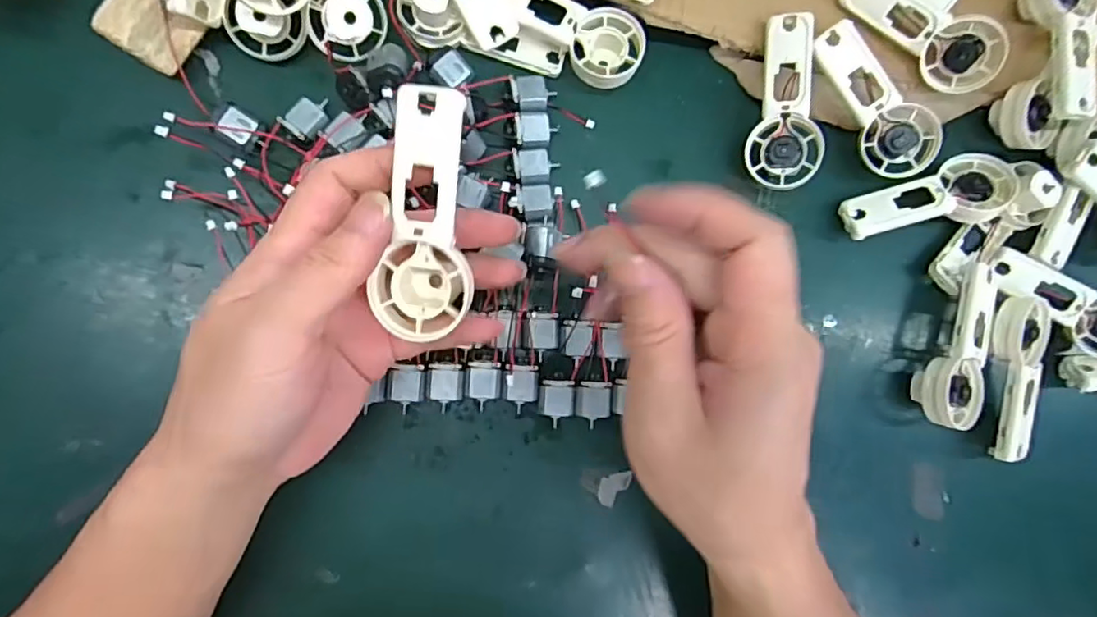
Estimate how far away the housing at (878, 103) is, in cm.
34.1
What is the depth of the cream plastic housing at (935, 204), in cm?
34.5
